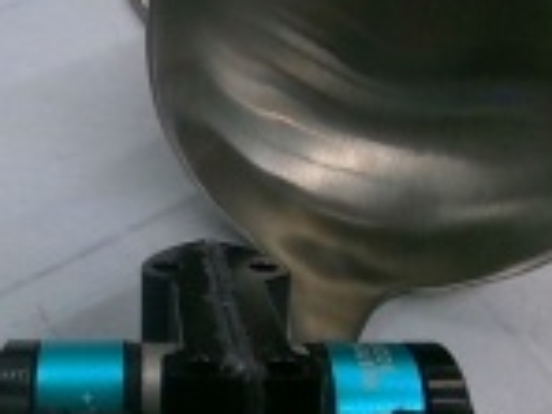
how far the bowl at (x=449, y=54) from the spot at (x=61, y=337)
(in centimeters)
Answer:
~6.5cm
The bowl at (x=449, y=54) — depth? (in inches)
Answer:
Depth: 4.6in.
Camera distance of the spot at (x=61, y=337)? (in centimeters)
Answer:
I'd estimate 10.8cm.
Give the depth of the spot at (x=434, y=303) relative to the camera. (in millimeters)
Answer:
Maybe 126mm.
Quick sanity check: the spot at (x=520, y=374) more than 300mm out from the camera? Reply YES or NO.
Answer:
NO
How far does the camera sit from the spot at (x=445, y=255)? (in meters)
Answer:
Around 0.118m.
